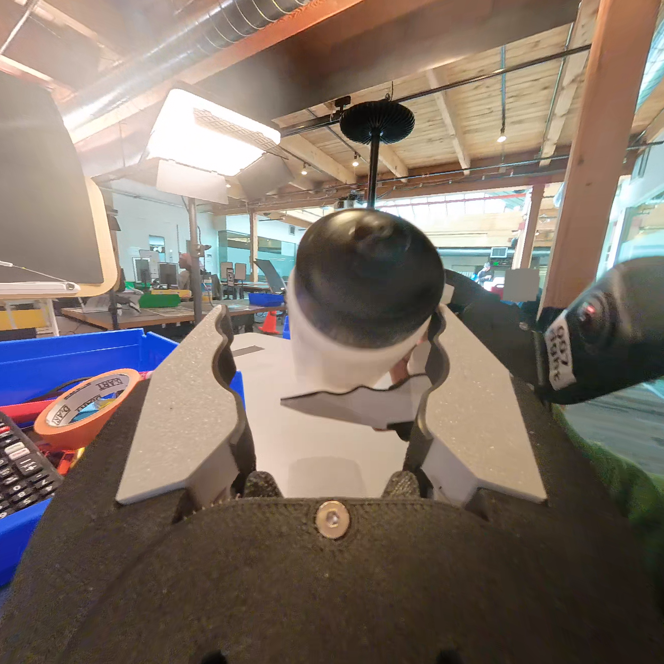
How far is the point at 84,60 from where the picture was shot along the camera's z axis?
3116 millimetres

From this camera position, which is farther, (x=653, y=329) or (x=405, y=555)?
(x=653, y=329)

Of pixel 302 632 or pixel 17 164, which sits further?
pixel 17 164

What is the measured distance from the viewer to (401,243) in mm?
110

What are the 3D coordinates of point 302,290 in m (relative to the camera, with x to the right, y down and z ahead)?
(-0.012, -0.017, 0.117)

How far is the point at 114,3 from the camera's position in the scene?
251.4 cm

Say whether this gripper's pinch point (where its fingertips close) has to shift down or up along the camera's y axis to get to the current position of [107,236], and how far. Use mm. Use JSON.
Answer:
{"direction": "up", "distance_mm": 168}

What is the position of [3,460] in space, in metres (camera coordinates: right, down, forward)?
(-0.264, 0.103, 0.224)

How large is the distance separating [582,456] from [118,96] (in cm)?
406.1

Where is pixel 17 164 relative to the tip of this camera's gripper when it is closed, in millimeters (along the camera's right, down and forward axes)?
(-517, -259, 305)

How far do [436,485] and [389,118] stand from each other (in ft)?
5.946

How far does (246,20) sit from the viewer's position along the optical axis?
177.0cm

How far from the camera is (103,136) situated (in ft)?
13.093

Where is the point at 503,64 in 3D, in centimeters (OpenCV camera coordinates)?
(182.7, -285.3, 297.1)

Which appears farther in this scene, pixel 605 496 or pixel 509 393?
pixel 509 393

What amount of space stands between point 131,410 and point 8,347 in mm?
423

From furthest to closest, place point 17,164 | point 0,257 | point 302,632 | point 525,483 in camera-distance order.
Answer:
point 17,164 → point 0,257 → point 525,483 → point 302,632

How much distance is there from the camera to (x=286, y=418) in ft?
1.291

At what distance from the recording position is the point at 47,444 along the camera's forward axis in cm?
27.8

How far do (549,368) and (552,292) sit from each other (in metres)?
1.573

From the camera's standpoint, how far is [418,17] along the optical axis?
1742 millimetres

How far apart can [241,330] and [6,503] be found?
2692 millimetres

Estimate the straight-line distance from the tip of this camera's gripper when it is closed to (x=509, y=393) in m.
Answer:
0.094

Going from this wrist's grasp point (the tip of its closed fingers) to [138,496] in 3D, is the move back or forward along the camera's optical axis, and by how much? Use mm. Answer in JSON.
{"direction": "back", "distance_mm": 94}

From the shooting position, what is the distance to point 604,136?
1236mm

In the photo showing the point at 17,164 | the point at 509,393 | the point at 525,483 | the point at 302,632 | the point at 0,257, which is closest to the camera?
the point at 302,632
